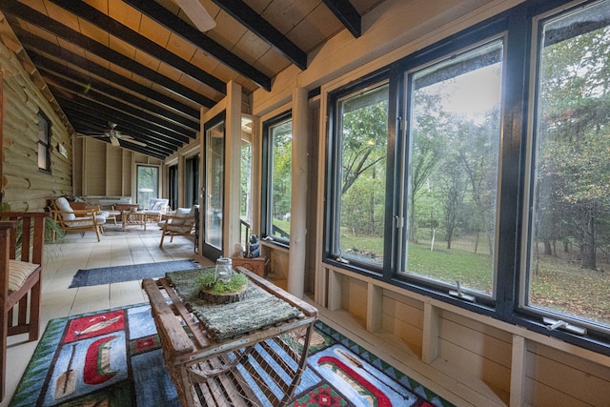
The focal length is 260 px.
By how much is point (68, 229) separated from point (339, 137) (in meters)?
5.31

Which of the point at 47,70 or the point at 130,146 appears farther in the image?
the point at 130,146

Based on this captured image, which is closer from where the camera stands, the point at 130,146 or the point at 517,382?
the point at 517,382

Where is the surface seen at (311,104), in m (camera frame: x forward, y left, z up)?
(2.63, -0.06, 1.02)

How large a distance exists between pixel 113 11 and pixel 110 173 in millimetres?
7662

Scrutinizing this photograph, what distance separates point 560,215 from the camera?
1178mm

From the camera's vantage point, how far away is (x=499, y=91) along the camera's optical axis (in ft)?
4.46

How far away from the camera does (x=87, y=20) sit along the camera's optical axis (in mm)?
2332

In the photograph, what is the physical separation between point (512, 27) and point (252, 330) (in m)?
1.86

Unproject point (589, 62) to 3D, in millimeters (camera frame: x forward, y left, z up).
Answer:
(1112, -1237, 613)

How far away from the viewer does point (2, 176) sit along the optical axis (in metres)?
2.64

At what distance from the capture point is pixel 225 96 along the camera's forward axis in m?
3.46

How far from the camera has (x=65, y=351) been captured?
1568 mm

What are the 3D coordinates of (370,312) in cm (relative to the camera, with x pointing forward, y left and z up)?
(192, -49, -82)

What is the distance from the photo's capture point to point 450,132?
1589mm

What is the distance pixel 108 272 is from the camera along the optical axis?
10.4 feet

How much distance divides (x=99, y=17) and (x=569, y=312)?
13.1 ft

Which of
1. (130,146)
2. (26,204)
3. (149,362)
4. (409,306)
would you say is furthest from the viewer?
(130,146)

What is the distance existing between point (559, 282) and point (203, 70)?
3.61 m

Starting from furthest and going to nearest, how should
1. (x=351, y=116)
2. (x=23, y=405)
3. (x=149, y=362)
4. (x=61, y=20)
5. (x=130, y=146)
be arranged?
(x=130, y=146)
(x=61, y=20)
(x=351, y=116)
(x=149, y=362)
(x=23, y=405)

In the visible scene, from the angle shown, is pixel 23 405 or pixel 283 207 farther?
pixel 283 207

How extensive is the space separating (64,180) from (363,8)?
314 inches

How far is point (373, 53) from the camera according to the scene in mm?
1843
